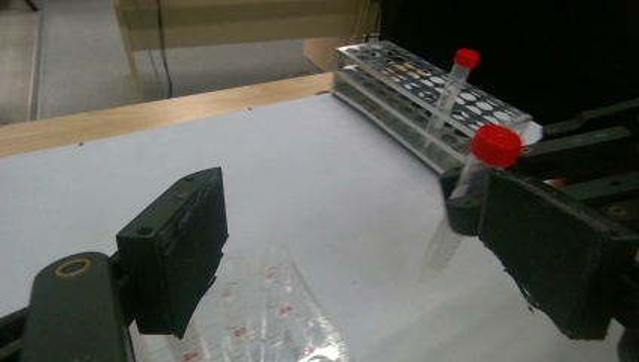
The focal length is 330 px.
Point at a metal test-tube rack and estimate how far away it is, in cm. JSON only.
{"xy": [389, 83], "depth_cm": 40.1}
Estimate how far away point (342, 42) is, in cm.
184.5
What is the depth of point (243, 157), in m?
0.371
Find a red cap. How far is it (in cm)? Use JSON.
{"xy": [496, 145], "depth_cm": 14.5}
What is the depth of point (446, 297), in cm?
26.7
